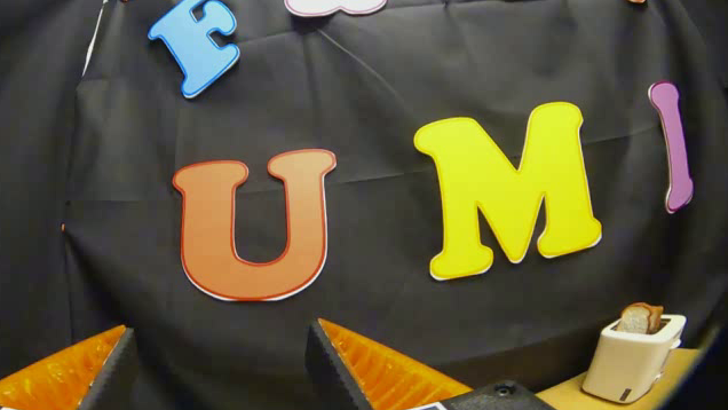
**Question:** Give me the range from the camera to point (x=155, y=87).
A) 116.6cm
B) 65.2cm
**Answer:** B) 65.2cm

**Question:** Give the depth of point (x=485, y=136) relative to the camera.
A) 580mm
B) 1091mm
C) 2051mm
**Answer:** A) 580mm

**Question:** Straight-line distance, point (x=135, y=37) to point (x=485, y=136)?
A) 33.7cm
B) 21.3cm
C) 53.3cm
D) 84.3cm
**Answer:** D) 84.3cm

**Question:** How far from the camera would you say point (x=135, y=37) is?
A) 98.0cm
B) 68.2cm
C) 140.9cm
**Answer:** B) 68.2cm

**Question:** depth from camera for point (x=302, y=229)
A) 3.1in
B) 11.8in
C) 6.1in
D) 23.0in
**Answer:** D) 23.0in

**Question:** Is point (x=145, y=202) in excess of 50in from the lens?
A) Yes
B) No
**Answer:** B) No

